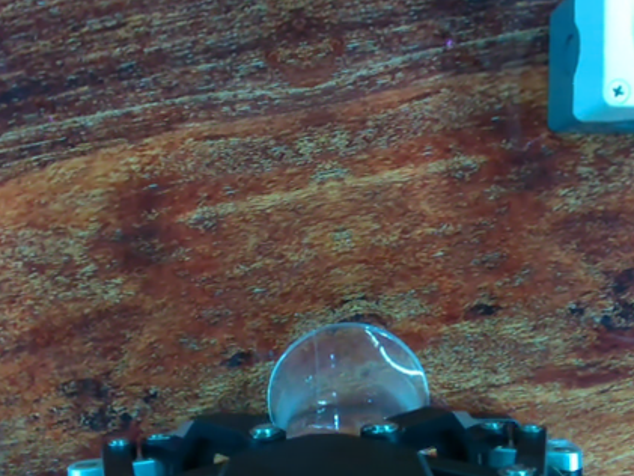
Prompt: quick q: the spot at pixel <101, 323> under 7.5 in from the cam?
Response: no

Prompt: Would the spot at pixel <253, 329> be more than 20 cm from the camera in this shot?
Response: yes

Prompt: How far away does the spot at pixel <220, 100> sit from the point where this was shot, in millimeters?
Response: 406 mm

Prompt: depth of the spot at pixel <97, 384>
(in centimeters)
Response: 40.5 cm

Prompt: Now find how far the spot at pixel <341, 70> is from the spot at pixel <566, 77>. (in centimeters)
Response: 12.8 cm

